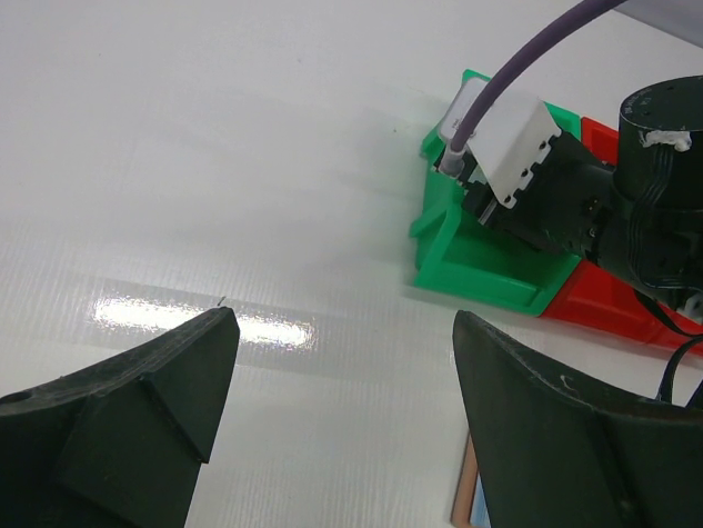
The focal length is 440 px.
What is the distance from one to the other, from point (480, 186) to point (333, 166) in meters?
0.15

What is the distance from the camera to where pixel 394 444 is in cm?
34.0

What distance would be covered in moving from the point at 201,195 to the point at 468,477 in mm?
313

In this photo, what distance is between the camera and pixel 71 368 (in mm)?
298

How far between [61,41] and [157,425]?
400 mm

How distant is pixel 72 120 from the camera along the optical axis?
1.128 feet

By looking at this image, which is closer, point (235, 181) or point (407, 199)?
point (235, 181)

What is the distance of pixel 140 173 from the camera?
34.6 centimetres

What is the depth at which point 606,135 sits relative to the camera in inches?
15.52

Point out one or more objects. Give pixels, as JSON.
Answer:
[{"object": "green bin", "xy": [485, 269]}]

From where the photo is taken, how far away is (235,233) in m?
0.35

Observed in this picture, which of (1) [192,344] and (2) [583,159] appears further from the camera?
(2) [583,159]

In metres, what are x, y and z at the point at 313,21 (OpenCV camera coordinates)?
(-0.038, -0.244, 0.435)

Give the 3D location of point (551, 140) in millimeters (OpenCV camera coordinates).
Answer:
(126, -78, 271)

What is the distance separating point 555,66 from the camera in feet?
1.70

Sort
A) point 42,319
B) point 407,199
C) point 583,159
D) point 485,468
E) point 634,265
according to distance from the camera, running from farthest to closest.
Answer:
point 407,199 → point 42,319 → point 583,159 → point 634,265 → point 485,468

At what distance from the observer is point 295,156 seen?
387mm

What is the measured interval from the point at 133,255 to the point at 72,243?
1.67 inches
